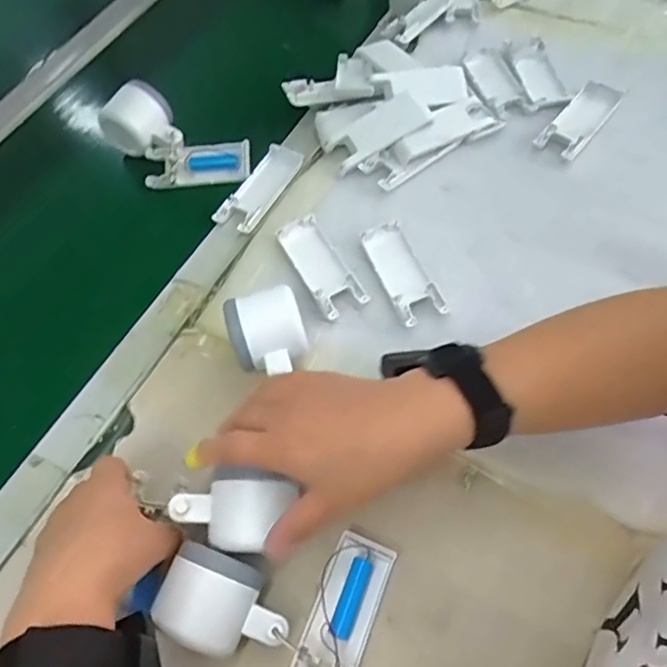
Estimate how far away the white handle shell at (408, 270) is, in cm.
50.6
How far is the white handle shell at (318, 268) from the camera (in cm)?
50.3
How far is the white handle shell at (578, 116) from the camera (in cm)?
57.1
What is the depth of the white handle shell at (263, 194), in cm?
57.1
